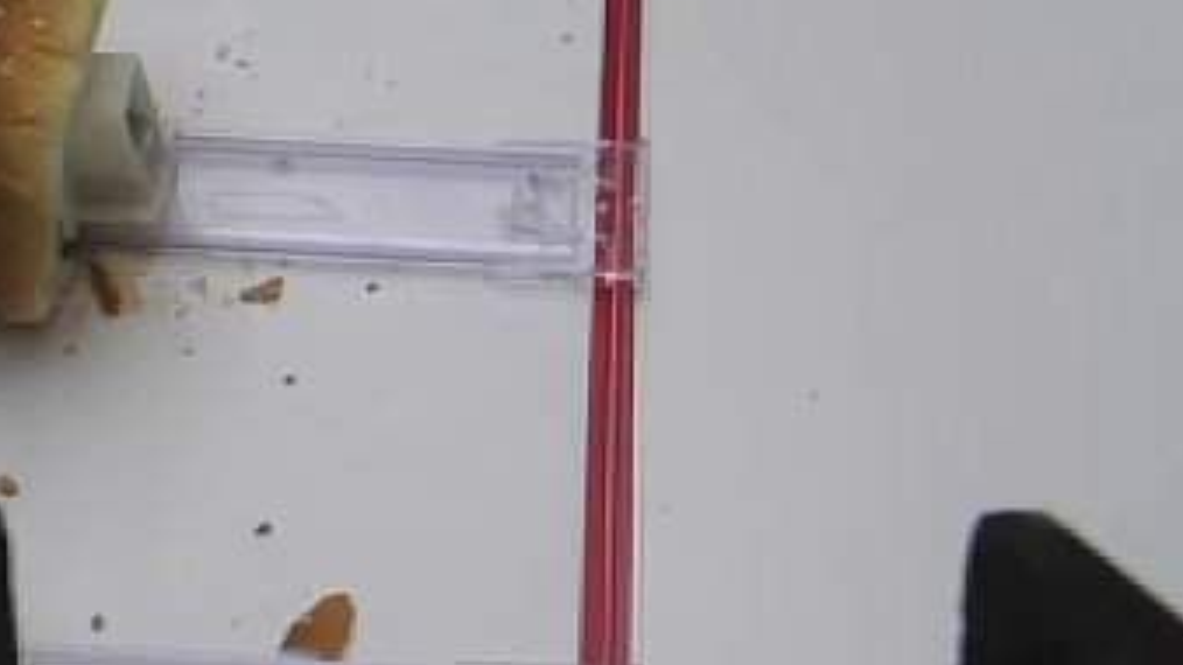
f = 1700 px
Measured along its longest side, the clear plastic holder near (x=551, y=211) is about 5 inches.
